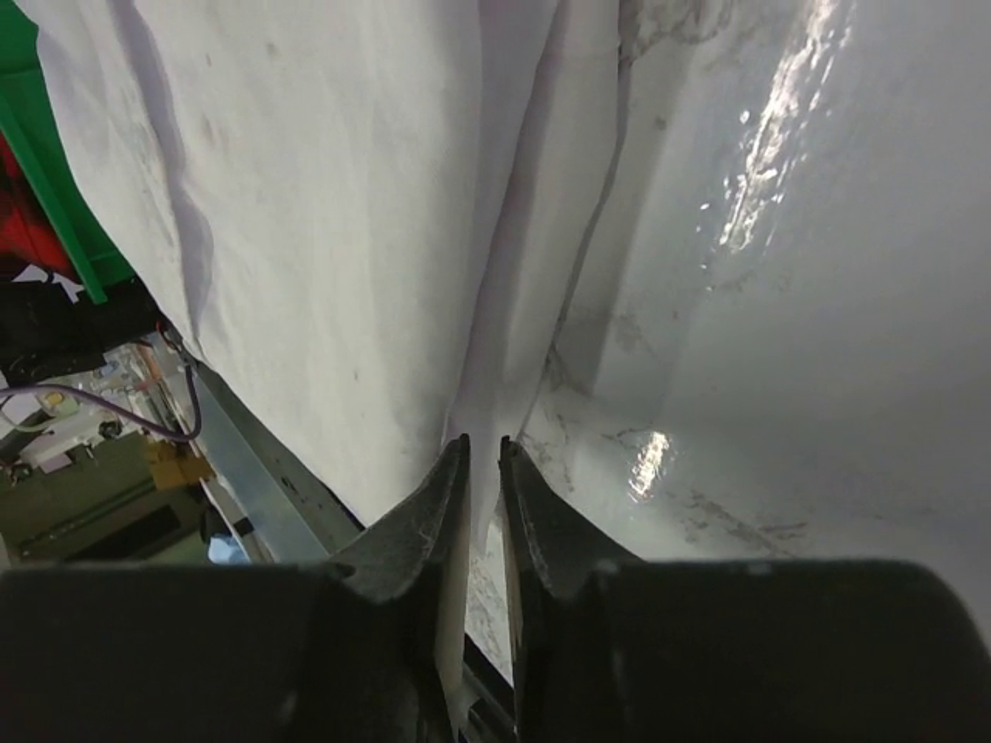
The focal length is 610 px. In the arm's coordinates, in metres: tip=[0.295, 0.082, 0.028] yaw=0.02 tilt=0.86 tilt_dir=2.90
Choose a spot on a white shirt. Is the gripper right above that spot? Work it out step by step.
White shirt: pixel (310, 202)
Where the gripper would land: (523, 432)
Error right in the image ≈ -0.044 m
Error up in the image ≈ 0.056 m
Image right, in the arm's axes = (cos(yaw), sin(yaw)) = (cos(0.02), sin(0.02)) = (1.000, 0.020)
Image up, in the arm's axes = (-sin(yaw), cos(yaw)) = (-0.020, 1.000)
Move = error right × image right + error up × image up = -0.044 × (1.000, 0.020) + 0.056 × (-0.020, 1.000) = (-0.045, 0.055) m
Target = tip + move = (0.295, 0.082) + (-0.045, 0.055) = (0.250, 0.137) m
Distance to move = √((-0.045)² + 0.055²) = 0.071 m
Lined up (within 0.02 m)? 0.071 ≥ 0.02, so no
